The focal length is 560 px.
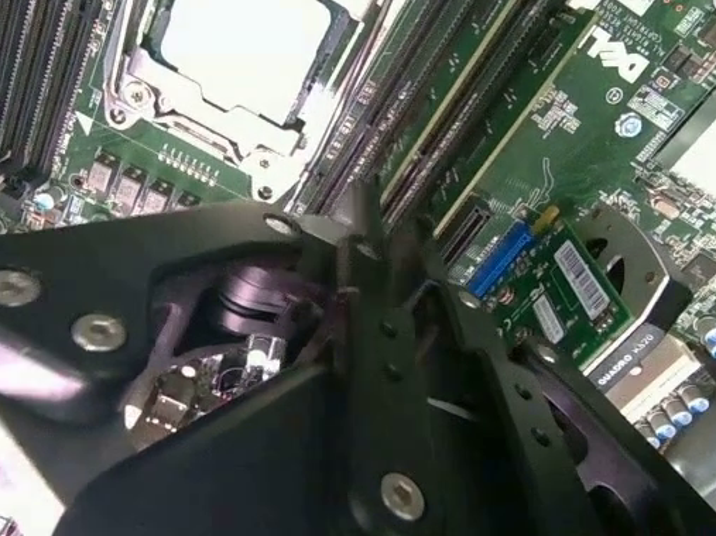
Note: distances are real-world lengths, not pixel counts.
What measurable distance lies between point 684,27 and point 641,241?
7.1cm

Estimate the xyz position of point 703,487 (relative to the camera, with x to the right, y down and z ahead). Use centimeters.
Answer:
(14.2, 9.0, 23.3)

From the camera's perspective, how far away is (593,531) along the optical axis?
74 mm

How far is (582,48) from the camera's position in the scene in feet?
0.563

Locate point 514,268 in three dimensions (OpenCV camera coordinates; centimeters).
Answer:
(5.4, 0.0, 19.5)

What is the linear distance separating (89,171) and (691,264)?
223 millimetres

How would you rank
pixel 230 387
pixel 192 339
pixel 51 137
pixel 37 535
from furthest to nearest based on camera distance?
pixel 230 387 → pixel 51 137 → pixel 192 339 → pixel 37 535

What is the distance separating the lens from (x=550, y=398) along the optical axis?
11.6 cm

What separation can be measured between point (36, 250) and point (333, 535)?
5.6 centimetres

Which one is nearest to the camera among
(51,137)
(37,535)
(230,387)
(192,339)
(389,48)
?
(37,535)

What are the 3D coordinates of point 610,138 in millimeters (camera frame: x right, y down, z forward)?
(84, -43, 186)

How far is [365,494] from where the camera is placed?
64 mm

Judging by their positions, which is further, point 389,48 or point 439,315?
point 389,48

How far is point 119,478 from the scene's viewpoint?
0.193 feet

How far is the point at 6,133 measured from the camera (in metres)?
0.187

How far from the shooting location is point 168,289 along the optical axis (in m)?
0.088

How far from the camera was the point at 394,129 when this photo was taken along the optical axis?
18.5cm

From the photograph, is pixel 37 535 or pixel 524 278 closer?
pixel 37 535

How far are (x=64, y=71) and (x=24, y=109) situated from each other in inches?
0.73

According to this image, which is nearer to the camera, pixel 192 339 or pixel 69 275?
pixel 69 275

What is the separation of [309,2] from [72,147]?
99mm

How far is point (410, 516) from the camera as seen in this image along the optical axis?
0.209 feet

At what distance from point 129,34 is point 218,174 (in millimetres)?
53
